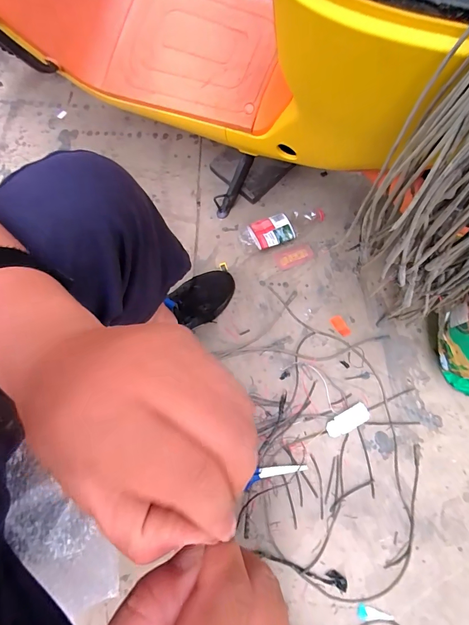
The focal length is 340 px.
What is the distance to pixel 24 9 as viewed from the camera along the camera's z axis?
57.3 centimetres

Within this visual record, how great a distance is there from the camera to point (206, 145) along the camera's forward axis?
90.0 cm

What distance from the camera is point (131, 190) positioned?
12.18 inches

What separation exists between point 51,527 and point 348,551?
512 millimetres

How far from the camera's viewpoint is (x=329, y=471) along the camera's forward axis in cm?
66.1

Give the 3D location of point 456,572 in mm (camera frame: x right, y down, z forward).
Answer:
(401, 469, 611)

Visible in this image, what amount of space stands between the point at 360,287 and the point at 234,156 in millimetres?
450

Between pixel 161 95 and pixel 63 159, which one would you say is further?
pixel 161 95

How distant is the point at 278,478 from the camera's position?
0.663 metres

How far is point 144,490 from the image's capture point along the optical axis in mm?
109

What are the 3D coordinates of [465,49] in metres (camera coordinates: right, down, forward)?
(0.187, -0.214, 0.275)

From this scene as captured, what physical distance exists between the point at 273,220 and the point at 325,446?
51.0 centimetres

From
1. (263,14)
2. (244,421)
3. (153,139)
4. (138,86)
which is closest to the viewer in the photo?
(244,421)

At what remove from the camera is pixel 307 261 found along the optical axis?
800mm

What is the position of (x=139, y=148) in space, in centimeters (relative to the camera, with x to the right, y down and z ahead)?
(-26.1, -45.2, 93.6)

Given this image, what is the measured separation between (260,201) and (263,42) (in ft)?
1.053

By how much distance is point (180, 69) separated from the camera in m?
0.662

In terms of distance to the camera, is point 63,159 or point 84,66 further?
point 84,66

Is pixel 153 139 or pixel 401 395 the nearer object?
pixel 401 395

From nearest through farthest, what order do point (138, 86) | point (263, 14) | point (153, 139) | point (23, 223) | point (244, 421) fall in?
1. point (244, 421)
2. point (23, 223)
3. point (263, 14)
4. point (138, 86)
5. point (153, 139)

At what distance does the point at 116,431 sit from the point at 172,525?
49mm

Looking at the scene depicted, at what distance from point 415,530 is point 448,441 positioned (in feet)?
0.583

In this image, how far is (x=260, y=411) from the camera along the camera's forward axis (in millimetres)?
699
